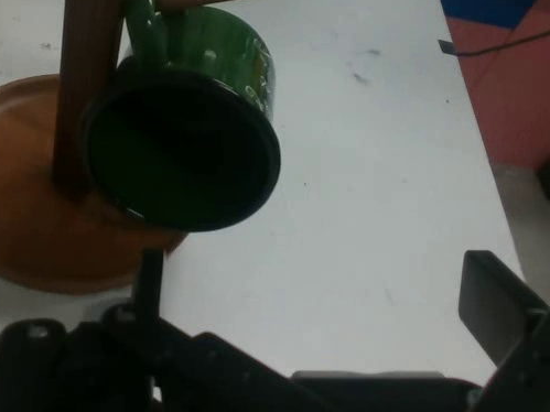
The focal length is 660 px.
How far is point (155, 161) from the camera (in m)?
0.337
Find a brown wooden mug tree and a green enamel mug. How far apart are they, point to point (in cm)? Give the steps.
Brown wooden mug tree: at (19, 199), depth ≈ 36.1 cm
Green enamel mug: at (183, 152), depth ≈ 34.3 cm
Difference in the image plane ≈ 9.3 cm
Depth difference = 36.1 − 34.3 = 1.8 cm
Straight-line distance = √(difference in the image plane² + depth difference²) = √(9.3² + 1.8²) = 9.5 cm
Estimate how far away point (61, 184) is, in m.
0.372
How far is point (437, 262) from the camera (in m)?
0.419
